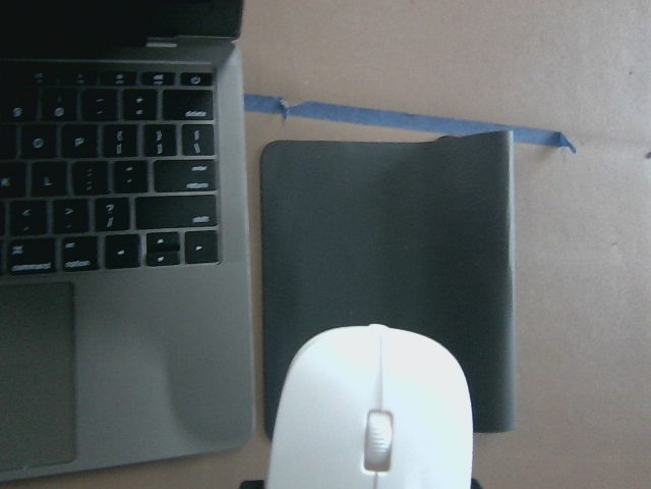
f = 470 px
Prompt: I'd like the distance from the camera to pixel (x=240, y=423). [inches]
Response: 9.7 in

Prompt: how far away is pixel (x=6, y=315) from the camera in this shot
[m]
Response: 0.228 m

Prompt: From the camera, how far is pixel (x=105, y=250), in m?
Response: 0.237 m

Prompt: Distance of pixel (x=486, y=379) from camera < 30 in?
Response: yes

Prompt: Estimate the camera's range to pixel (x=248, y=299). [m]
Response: 0.249 m

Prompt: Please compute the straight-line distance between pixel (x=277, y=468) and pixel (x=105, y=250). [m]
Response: 0.159 m

